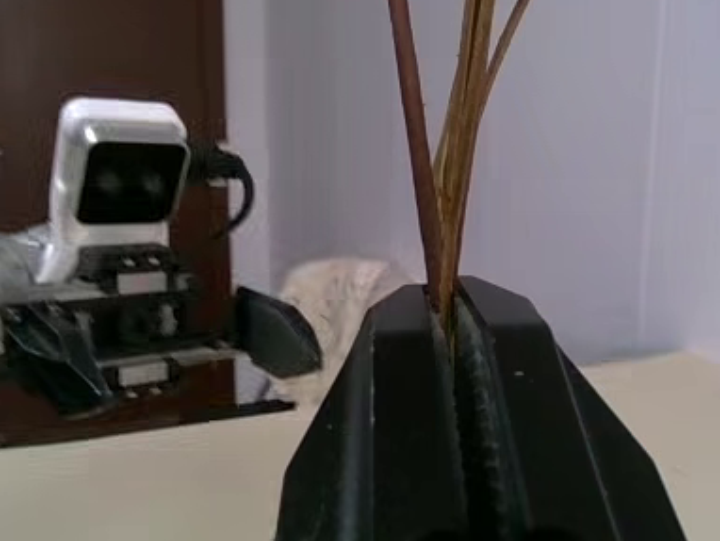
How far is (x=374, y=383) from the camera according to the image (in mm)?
69

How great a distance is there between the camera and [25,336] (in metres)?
0.27

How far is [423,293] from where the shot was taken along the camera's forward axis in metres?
0.09

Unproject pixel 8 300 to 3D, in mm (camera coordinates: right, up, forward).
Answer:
(-142, -12, 301)

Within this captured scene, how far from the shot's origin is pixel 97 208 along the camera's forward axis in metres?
0.28

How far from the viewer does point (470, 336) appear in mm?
79

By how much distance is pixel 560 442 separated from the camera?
0.209 ft

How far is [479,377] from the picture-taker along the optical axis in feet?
0.24

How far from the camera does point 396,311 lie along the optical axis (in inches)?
3.17

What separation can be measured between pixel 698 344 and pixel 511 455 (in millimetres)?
945

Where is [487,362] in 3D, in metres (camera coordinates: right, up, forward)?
(0.012, -0.009, 0.073)

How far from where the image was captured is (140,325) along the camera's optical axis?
0.29 meters

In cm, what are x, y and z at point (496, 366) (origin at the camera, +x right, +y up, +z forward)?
(1.3, -0.9, 7.1)
